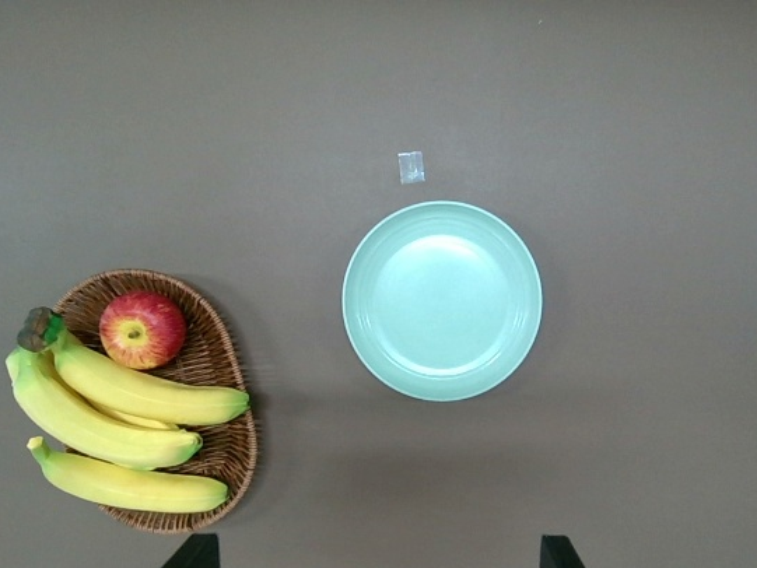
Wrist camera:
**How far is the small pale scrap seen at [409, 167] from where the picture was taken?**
Maybe 54.5 cm.

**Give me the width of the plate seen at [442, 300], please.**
Looks like 19.9 cm.

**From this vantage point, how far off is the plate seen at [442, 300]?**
Maybe 55.5 cm.

